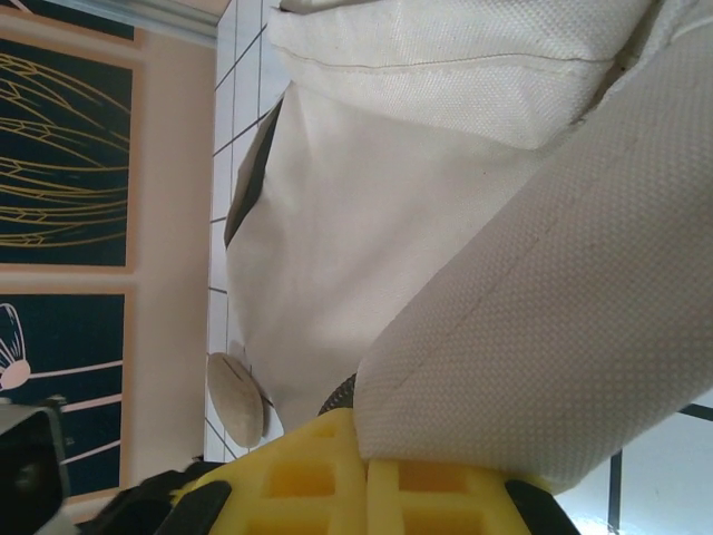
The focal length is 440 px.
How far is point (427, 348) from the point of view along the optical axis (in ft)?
0.25

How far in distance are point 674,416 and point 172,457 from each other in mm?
756

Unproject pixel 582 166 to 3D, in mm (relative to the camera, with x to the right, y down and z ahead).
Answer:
(38, -18, 73)

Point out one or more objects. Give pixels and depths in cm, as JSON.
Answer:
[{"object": "patterned wall panel", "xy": [68, 146], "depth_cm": 63.9}]

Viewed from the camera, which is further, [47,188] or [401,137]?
[47,188]

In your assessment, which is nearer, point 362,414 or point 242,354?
point 362,414

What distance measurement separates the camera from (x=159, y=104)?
0.70 metres

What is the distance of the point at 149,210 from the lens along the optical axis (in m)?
0.69

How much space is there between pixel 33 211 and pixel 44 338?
0.599ft

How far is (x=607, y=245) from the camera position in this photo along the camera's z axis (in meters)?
0.07

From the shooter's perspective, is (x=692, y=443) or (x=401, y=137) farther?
(x=401, y=137)

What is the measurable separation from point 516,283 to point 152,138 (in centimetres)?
74.3

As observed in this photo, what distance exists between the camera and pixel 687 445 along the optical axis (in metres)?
0.14

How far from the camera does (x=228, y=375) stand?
1.569 ft

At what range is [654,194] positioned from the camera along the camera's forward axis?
6.3 centimetres

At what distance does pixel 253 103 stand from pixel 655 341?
1.702 feet

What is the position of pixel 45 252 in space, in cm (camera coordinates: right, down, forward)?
(-44.9, -2.8, 62.8)

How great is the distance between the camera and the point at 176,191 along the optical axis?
0.71 m
